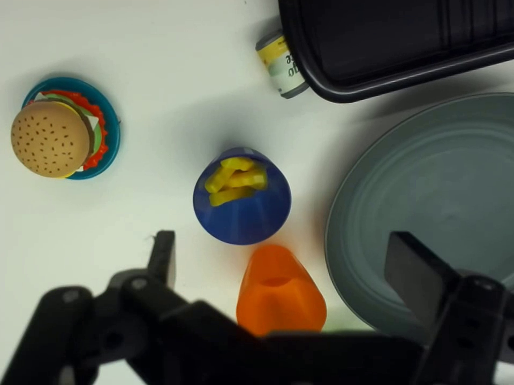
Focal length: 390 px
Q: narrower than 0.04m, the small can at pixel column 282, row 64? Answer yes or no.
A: yes
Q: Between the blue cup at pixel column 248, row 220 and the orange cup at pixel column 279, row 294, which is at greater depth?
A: the orange cup
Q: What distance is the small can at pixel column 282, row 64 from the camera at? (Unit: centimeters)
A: around 32.3cm
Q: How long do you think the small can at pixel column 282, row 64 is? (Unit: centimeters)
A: around 5.4cm
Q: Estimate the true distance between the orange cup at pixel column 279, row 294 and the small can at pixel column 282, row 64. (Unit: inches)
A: around 9.2in
